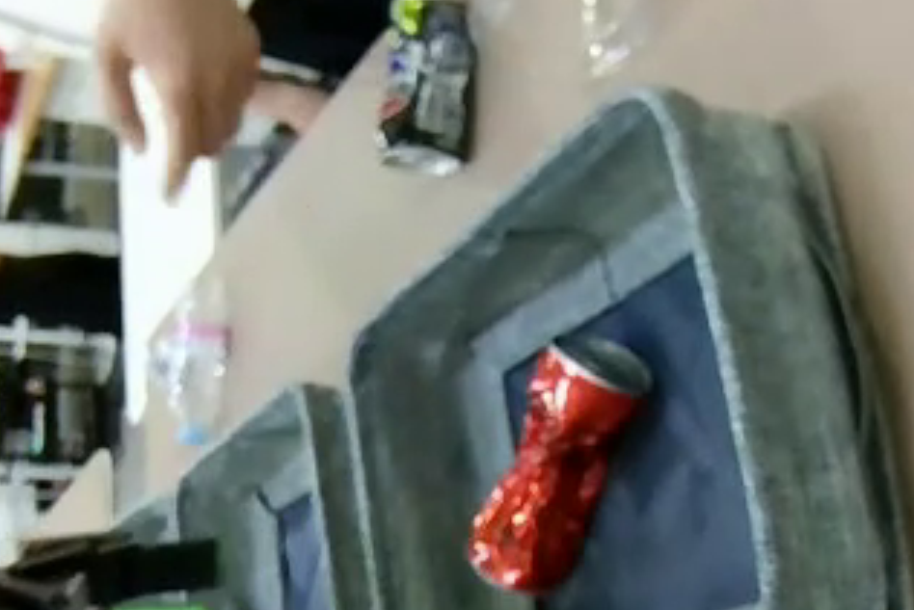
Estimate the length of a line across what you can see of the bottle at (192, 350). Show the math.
Physical size ≈ 16.0 cm
Opposite edges: (192, 290), (192, 443)
Apparent size = 443 - 290 = 153 px
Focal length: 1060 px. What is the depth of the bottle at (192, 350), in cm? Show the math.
Distance from the camera = focal length × physical size / apparent size = 1060 × 16.0 / 153 = 110.8 cm
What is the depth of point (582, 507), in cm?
51.7
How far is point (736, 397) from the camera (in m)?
0.337
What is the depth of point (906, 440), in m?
0.377
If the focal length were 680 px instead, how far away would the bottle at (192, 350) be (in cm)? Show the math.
Distance from the camera = focal length × physical size / apparent size = 680 × 16.0 / 153 = 71.1 cm
